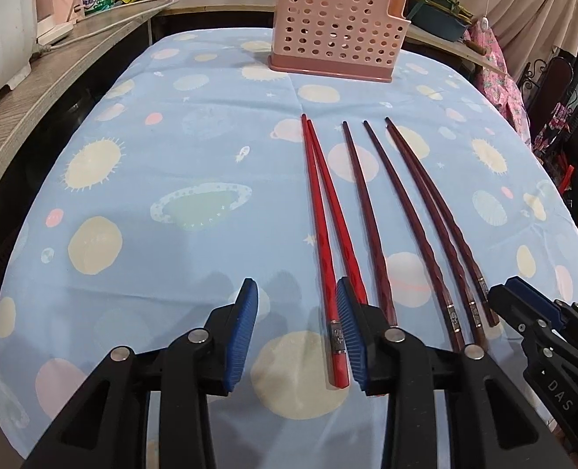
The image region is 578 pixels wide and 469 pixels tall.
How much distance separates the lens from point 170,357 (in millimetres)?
67

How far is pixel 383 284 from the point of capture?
0.543 feet

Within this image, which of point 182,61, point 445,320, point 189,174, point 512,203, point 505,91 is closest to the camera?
point 445,320

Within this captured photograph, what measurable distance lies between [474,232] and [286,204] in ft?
0.56

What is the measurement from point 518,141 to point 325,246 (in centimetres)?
43.4

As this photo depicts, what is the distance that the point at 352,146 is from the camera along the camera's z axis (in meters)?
0.23

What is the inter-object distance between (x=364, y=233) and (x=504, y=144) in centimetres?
32.7

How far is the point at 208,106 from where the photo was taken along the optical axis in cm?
25.1

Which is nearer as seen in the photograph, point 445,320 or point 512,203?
point 445,320

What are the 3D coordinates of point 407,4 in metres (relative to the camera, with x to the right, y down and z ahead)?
(0.409, -0.786, 0.608)

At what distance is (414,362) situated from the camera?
0.07 m

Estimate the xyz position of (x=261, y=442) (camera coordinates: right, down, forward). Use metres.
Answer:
(-0.015, 0.111, 0.111)

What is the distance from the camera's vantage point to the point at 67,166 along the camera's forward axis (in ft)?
0.62

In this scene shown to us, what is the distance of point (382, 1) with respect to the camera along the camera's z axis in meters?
0.23

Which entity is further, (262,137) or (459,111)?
(459,111)

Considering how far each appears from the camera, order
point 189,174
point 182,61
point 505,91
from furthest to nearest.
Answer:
point 505,91
point 182,61
point 189,174

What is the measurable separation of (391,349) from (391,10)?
0.43 meters

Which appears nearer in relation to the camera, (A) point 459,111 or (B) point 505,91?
(A) point 459,111

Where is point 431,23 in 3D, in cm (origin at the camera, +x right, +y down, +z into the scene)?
(45.6, -66.6, 57.1)

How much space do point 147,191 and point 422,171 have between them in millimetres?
242

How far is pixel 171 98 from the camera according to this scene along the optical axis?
0.26 meters

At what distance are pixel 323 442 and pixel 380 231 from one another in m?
0.15

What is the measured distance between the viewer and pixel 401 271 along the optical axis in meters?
0.17
